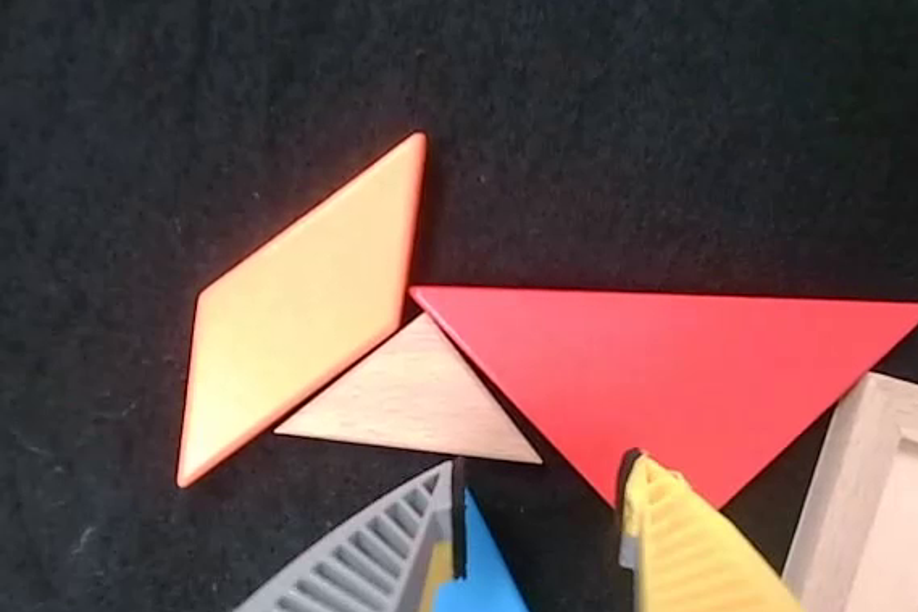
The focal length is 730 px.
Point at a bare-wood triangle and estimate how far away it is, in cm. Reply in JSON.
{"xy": [413, 410], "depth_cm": 13.1}
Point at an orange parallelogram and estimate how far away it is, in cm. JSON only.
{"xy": [299, 310], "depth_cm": 12.7}
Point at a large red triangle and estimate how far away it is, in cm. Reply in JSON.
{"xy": [678, 375], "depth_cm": 13.3}
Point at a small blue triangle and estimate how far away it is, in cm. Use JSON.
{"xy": [484, 603], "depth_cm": 13.3}
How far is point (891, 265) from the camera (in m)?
0.140
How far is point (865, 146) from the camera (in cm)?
13.8
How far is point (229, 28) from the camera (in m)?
0.131
